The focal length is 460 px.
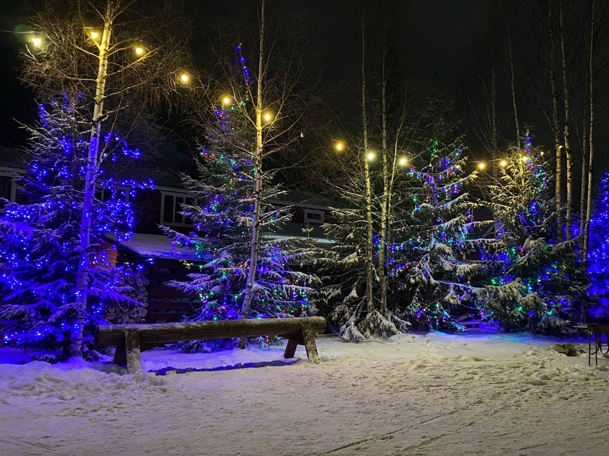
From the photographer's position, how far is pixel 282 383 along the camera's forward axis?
7.20m

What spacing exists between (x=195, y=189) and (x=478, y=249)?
32.5 ft

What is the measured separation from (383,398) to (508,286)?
9427 millimetres

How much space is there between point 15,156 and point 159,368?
47.3 ft

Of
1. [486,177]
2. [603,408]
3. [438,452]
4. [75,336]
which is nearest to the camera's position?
[438,452]

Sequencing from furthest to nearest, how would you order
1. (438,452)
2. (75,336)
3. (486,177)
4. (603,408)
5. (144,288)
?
(486,177)
(144,288)
(75,336)
(603,408)
(438,452)

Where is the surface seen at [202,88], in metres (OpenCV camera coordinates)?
(-2.60, -3.57, 11.77)

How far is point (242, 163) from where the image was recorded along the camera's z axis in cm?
1222

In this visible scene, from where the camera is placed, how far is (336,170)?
48.2 feet

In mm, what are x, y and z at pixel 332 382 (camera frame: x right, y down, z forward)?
(448, 2467, 7359)

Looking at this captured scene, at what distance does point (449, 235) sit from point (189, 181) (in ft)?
27.9

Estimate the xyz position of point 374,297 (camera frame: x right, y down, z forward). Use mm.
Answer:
(2161, 2132, 14147)

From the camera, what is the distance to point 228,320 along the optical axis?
8.63 metres

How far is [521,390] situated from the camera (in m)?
6.70

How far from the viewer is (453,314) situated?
1958 centimetres

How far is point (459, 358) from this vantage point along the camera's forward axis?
977 cm

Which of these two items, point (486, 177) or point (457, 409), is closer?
point (457, 409)

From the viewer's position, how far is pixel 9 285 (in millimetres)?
9849

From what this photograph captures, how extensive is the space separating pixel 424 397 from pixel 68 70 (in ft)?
30.9

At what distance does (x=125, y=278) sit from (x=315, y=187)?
8510 millimetres

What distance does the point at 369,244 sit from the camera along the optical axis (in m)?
13.5

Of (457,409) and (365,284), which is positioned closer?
(457,409)

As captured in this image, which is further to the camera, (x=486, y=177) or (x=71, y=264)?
(x=486, y=177)
